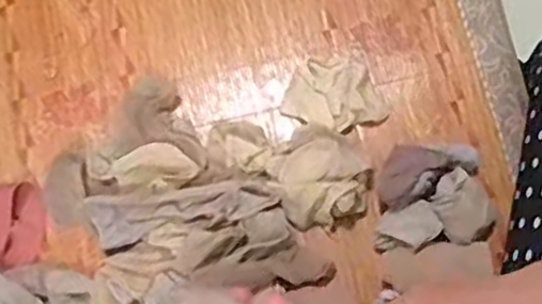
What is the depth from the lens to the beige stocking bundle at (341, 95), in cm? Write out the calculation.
Edges: (279, 109), (389, 109)
Actual size across the view ≈ 10.4 cm
Size in pixels = 389 − 279 = 110 px
Focal length ≈ 680 px
Depth = focal length × actual size ÷ size in pixels = 680 × 10.4 ÷ 110 = 64.3 cm
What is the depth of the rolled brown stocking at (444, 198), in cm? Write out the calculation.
Edges: (378, 199), (491, 199)
Actual size across the view ≈ 10.0 cm
Size in pixels = 491 − 378 = 113 px
Depth = focal length × actual size ÷ size in pixels = 680 × 10.0 ÷ 113 = 60.2 cm
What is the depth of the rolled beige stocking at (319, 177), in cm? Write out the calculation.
Edges: (310, 124), (309, 228)
Actual size across the view ≈ 9.3 cm
Size in pixels = √((310 − 309)² + (228 − 124)²) = 104 px
Depth = focal length × actual size ÷ size in pixels = 680 × 9.3 ÷ 104 = 60.8 cm
